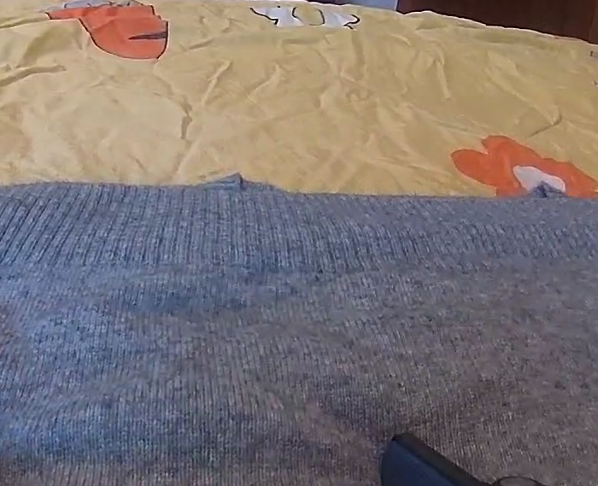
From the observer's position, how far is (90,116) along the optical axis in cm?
32.1

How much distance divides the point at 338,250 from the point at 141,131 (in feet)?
0.47

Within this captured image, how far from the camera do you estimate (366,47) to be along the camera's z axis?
49.4 cm

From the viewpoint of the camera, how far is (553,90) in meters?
0.50

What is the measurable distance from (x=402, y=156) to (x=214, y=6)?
0.31 metres

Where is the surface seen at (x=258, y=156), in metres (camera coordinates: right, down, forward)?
(-0.019, -0.042, 0.309)

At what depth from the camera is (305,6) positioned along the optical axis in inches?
23.97

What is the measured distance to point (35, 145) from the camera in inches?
11.22

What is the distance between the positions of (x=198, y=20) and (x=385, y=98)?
17.3 centimetres

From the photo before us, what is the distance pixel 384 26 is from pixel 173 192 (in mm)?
407

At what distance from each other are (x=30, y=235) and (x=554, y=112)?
0.40 m

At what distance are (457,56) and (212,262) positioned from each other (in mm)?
387

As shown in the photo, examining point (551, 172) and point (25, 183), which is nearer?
point (25, 183)

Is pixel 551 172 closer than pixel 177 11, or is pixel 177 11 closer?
pixel 551 172

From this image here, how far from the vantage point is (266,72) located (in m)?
0.42

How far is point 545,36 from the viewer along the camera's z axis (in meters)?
0.71

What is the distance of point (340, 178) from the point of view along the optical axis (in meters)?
0.30

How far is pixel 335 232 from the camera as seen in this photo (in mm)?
233

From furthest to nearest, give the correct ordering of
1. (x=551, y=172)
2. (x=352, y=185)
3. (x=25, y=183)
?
(x=551, y=172) > (x=352, y=185) > (x=25, y=183)

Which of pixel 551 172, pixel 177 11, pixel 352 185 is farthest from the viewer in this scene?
pixel 177 11

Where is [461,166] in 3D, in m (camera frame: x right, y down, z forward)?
(0.089, -0.042, 0.340)

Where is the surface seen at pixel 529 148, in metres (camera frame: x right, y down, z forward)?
(0.146, -0.060, 0.381)

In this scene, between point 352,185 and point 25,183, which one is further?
point 352,185
